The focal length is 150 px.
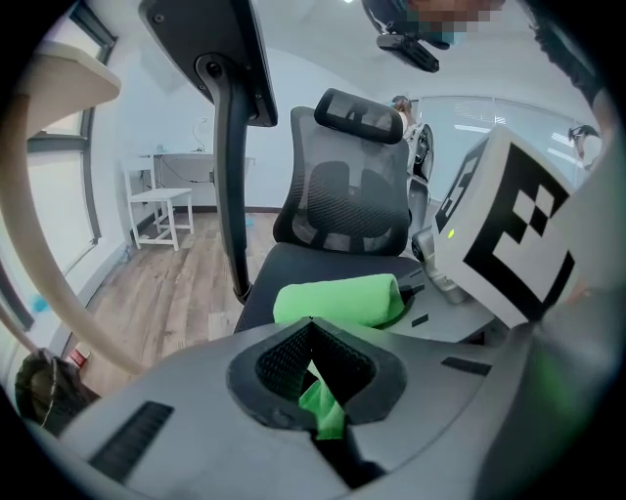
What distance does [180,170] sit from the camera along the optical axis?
3.793ft

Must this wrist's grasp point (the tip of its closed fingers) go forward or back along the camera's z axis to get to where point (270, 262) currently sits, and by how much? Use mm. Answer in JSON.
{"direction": "forward", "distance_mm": 156}

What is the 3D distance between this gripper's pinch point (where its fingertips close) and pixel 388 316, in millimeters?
52

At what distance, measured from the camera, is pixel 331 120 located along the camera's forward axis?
44.8cm

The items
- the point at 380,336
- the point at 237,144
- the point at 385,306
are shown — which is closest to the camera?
the point at 380,336

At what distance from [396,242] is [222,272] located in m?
0.963

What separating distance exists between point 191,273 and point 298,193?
0.847 metres

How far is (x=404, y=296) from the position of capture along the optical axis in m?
0.107

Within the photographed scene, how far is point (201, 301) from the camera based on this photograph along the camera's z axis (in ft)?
2.041

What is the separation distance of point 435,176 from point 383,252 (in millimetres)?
1988

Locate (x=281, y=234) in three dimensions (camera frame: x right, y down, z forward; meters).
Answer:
(-0.091, -0.039, 0.459)

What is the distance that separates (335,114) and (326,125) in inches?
2.28

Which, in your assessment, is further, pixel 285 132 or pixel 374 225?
pixel 285 132

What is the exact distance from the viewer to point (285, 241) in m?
0.474

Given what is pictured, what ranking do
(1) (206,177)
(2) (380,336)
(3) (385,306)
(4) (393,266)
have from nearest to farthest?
(2) (380,336), (3) (385,306), (4) (393,266), (1) (206,177)

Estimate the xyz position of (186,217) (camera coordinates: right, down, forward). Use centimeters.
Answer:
(-152.7, -36.9, 149.2)

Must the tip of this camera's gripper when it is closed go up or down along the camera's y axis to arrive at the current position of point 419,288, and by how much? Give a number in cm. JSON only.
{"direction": "up", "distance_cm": 2.1}

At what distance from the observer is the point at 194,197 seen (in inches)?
61.15

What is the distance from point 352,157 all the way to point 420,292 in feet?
1.747

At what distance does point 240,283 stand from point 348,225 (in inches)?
15.03

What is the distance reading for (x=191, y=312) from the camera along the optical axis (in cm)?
54.9

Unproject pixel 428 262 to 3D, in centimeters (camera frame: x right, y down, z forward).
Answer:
(8.1, 1.0, 8.4)

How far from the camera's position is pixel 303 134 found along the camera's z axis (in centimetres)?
45.6

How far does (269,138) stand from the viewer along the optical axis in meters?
1.684

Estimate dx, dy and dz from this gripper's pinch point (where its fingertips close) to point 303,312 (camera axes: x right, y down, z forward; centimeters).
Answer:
(-1.3, 0.2, 0.7)

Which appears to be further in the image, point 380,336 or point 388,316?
point 388,316

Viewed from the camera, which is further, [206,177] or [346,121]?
[206,177]
